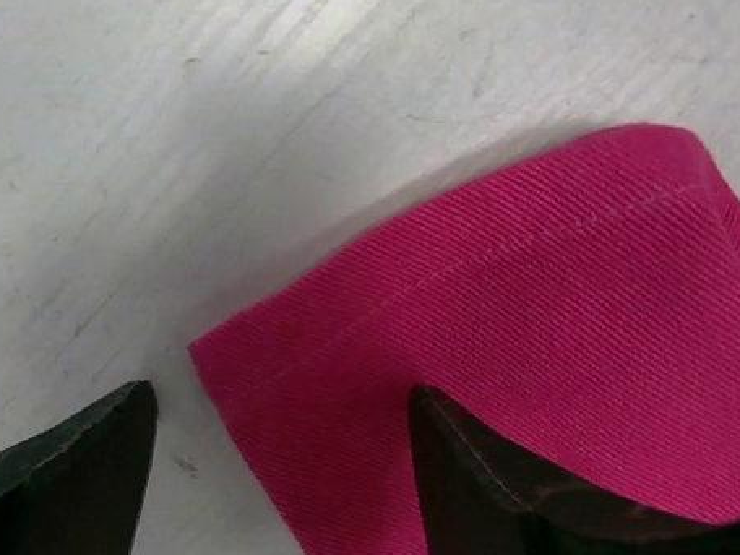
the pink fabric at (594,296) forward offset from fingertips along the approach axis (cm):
1.1
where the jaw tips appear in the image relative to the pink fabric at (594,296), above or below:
below
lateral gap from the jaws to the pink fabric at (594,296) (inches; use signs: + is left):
-2.7
